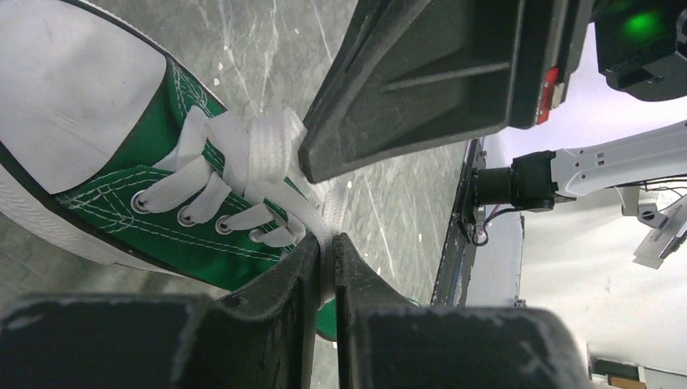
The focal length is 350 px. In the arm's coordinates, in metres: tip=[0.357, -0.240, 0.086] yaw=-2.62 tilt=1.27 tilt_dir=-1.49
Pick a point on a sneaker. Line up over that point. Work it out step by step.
Sneaker: pixel (144, 181)
Going straight down, the gripper lands at: (215, 240)
Offset right in the picture ≈ -0.062 m
Offset up in the picture ≈ 0.018 m
Picture right, in the arm's axes = (cos(yaw), sin(yaw)) = (cos(-2.62), sin(-2.62)) = (-0.867, -0.498)
Picture up, in the arm's axes = (-sin(yaw), cos(yaw)) = (0.498, -0.867)
Move = offset right · picture right + offset up · picture up = -0.062 · (-0.867, -0.498) + 0.018 · (0.498, -0.867) = (0.063, 0.015) m
Target = tip + move = (0.357, -0.240) + (0.063, 0.015) = (0.420, -0.225) m
Distance to move = √(0.063² + 0.015²) = 0.065 m
Lined up to begin with (within 0.02 m)? 0.065 ≥ 0.02, so no
